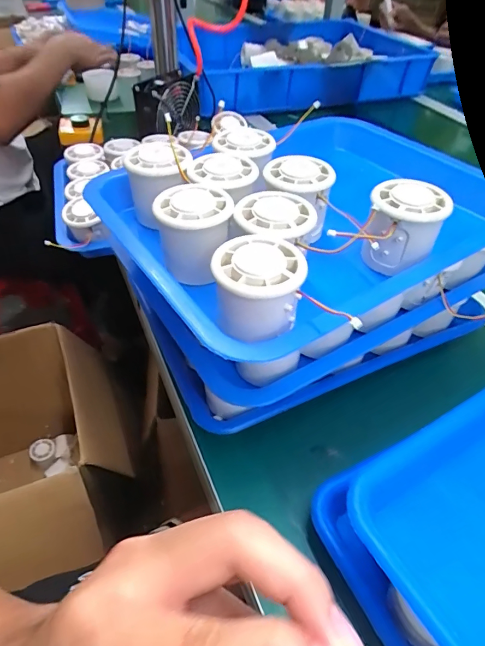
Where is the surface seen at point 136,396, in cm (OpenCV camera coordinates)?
(-34.8, 24.2, 138.4)

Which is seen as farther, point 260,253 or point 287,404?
point 287,404

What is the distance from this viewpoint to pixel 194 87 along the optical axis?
76.6 cm

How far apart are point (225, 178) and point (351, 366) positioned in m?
0.207

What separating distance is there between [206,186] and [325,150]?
0.252m

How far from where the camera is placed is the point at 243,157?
0.363m

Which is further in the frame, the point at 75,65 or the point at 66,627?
the point at 75,65

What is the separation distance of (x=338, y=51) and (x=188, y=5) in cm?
42.9

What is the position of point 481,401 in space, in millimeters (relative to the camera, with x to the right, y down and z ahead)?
(168, 55, 295)

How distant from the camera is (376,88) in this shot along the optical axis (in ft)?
3.358

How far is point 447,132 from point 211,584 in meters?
1.730

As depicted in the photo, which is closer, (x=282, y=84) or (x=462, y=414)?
(x=462, y=414)

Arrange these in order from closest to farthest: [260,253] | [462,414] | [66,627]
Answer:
[66,627]
[260,253]
[462,414]

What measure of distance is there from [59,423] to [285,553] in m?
1.063

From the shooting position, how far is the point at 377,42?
1211 mm

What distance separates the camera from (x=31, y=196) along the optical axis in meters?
0.949

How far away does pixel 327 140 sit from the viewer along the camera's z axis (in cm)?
50.5

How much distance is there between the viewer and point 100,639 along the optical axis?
124 mm

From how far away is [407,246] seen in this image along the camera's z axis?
31.4 centimetres

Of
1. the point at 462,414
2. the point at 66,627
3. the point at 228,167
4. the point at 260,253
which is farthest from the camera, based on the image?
the point at 228,167

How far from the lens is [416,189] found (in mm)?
317

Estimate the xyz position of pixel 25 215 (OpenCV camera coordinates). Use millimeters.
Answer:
(-467, -232, 903)

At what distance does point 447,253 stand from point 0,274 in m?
0.940
